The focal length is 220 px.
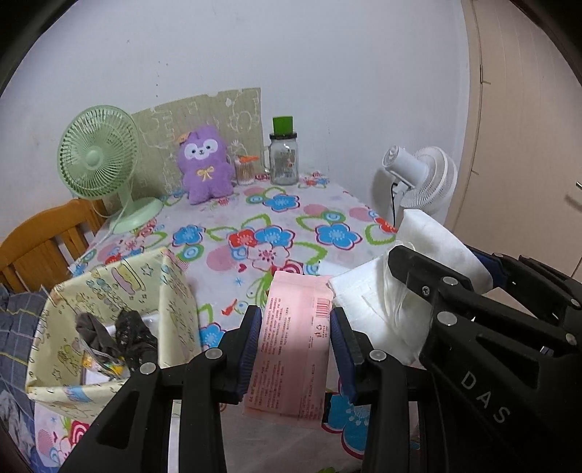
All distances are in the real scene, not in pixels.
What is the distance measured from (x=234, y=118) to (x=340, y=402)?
693mm

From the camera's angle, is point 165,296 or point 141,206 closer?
point 165,296

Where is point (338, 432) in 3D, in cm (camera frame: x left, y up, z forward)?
(-4.1, -16.2, 15.2)

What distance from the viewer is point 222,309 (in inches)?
10.69

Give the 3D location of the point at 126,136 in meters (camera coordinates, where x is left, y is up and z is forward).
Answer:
(0.346, 0.244, 0.320)

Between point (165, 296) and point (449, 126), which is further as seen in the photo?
point (449, 126)

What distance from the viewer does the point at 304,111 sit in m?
0.605

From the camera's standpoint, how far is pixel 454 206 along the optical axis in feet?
3.355

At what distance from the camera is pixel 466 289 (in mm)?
72

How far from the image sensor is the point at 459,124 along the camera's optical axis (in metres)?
0.777

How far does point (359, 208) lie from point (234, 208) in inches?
11.14

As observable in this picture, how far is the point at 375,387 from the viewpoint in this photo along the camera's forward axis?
6.2 cm

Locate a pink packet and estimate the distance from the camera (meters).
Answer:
[295,349], 0.107 meters

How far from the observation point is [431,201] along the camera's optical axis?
24.68 inches

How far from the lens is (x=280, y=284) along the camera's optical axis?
0.446 feet

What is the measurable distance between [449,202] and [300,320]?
133.7cm

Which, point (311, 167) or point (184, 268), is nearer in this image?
point (184, 268)

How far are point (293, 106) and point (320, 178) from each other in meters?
0.251

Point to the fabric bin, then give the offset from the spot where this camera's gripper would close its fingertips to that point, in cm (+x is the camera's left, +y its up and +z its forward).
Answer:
(109, 291), offset (22.2, -1.1, 7.0)
